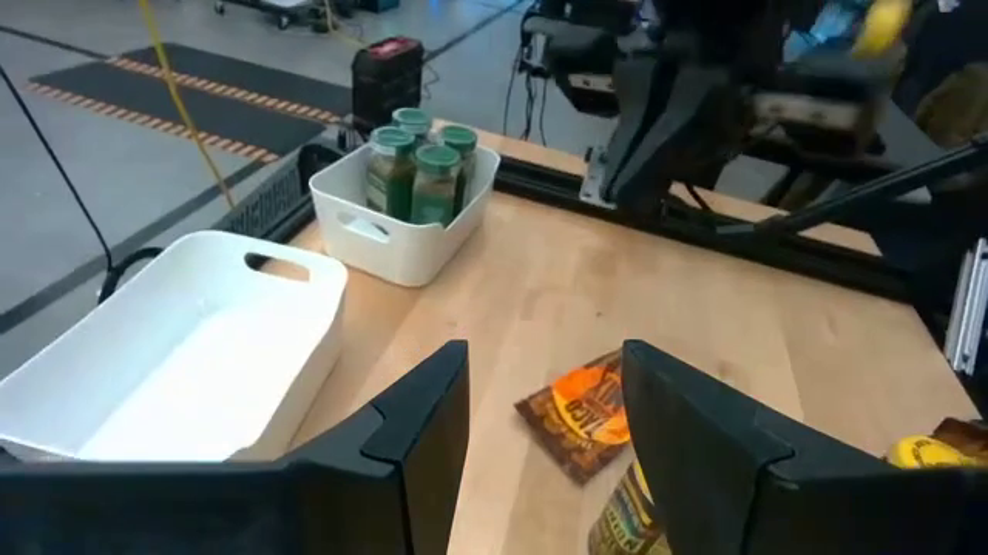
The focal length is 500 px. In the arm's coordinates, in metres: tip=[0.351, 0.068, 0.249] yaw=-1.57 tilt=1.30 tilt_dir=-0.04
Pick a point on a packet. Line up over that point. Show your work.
Packet: at (584, 415)
Where the gripper would land: below the image
Gap right in the image ≈ 0.096 m
Gap up in the image ≈ 0.193 m
Image right, in the arm's axes = (cos(yaw), sin(yaw)) = (cos(-1.57), sin(-1.57)) = (0.001, -1.000)
Image up, in the arm's axes = (-sin(yaw), cos(yaw)) = (1.000, 0.001)
Move = gap right × image right + gap up × image up = 0.096 × (0.001, -1.000) + 0.193 × (1.000, 0.001) = (0.193, -0.096) m
New position = tip + move = (0.351, 0.068) + (0.193, -0.096) = (0.544, -0.028) m
Distance to move = √(0.193² + (-0.096)²) = 0.216 m
Lined up before the move (within 0.02 m)? 0.216 ≥ 0.02, so no
